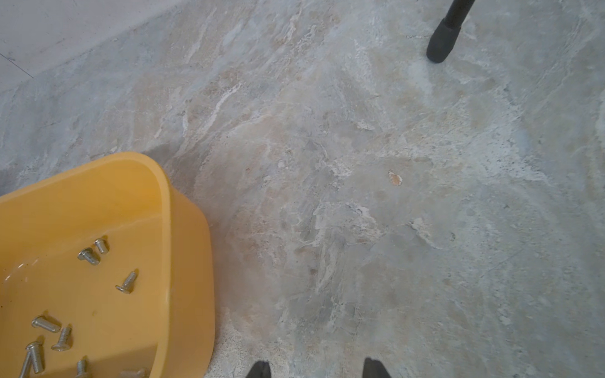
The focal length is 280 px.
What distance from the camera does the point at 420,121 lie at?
218 millimetres

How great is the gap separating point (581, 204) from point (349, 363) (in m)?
0.171

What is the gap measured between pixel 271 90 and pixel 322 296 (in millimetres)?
185

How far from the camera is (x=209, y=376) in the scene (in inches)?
7.50

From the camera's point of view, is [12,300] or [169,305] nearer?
[169,305]

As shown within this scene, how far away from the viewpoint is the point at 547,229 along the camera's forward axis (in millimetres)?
164

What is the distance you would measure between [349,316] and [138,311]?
0.170 metres

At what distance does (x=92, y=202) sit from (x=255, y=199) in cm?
12.9

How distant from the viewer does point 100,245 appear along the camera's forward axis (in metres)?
0.255

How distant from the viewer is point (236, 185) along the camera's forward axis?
24.7cm

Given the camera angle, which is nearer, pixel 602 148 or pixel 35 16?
pixel 602 148

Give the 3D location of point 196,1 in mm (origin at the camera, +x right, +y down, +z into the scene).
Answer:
(-131, -215, 375)

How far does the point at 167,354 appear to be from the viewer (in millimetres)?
136

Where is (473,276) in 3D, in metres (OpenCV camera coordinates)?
(0.107, 0.052, 0.166)

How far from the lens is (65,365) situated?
0.739 ft

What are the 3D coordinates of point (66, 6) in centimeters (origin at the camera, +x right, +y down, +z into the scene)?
(-30.3, -21.7, 39.6)

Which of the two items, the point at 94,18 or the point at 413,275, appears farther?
the point at 94,18

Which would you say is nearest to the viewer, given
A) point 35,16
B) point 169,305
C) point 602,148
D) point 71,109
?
point 169,305

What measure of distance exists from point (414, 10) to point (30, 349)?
42.9cm

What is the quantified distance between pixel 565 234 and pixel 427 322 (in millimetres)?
97

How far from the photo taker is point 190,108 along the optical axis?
0.991 ft

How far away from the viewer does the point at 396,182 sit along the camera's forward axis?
8.07 inches

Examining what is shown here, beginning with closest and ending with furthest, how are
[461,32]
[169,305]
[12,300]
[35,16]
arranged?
[169,305]
[461,32]
[12,300]
[35,16]
